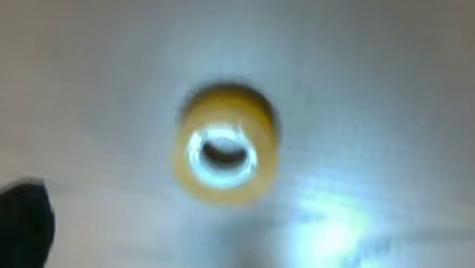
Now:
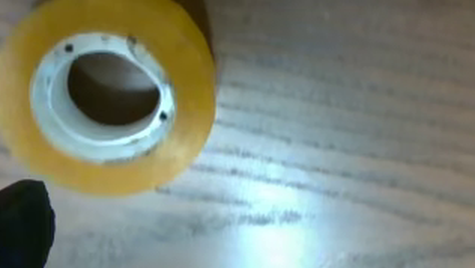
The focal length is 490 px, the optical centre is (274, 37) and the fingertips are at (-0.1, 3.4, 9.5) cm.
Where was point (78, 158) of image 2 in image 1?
[209, 187]
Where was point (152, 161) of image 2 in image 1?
[246, 188]
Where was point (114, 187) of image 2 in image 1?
[227, 201]
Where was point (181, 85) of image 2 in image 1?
[259, 151]
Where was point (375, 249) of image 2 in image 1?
[374, 234]
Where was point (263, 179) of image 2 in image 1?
[305, 197]
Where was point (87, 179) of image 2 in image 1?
[214, 198]
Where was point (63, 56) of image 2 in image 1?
[200, 137]
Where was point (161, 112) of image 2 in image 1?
[251, 164]
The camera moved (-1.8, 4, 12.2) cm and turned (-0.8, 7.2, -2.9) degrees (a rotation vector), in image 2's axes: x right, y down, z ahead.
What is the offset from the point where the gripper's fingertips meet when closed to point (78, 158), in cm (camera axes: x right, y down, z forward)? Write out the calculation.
In image 1: (209, 187)
Lens distortion: small
Without the rotation = (209, 187) rotated by (0.8, -7.2, 2.9) degrees = (138, 178)
Disparity in x = 138 - 78 = 60 px
Pixels from centre = 138 - 274 = -136 px
Depth = (focal length * move right - pixels from centre * move ahead) / disparity = (490 * (-1.8) - (-136) * 12.2) / 60 = (-882 - (-1659.2)) / 60 = 777.2 / 60 = 13.0 cm
Right of the camera = (x - centre x) * depth / focal length = (78 - 274) * 13.0 / 490 = -5.2 cm
Down from the camera = (y - centre y) * depth / focal length = (158 - 37) * 13.0 / 490 = 3.2 cm
Offset = (right, down, depth) - fingertips = (-5.2, 3.2, 13.0) - (-0.1, 3.4, 9.5) = (-5.1, -0.2, 3.5) cm
Between the fingers? no
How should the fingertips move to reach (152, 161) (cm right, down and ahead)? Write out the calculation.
In image 1: (246, 188)
Lens distortion: small
Without the rotation = (246, 188) rotated by (0.8, -7.2, 2.9) degrees = (176, 180)
Disparity in x = 176 - 152 = 24 px
Pixels from centre = 176 - 274 = -98 px
Depth = (focal length * move right - pixels from centre * move ahead) / disparity = (490 * (-1.8) - (-98) * 12.2) / 24 = (-882 - (-1195.6)) / 24 = 313.6 / 24 = 13.1 cm
Right of the camera = (x - centre x) * depth / focal length = (152 - 274) * 13.1 / 490 = -3.3 cm
Down from the camera = (y - centre y) * depth / focal length = (161 - 37) * 13.1 / 490 = 3.3 cm
Offset = (right, down, depth) - fingertips = (-3.3, 3.3, 13.1) - (-0.1, 3.4, 9.5) = (-3.2, -0.1, 3.6) cm
Between the fingers? no
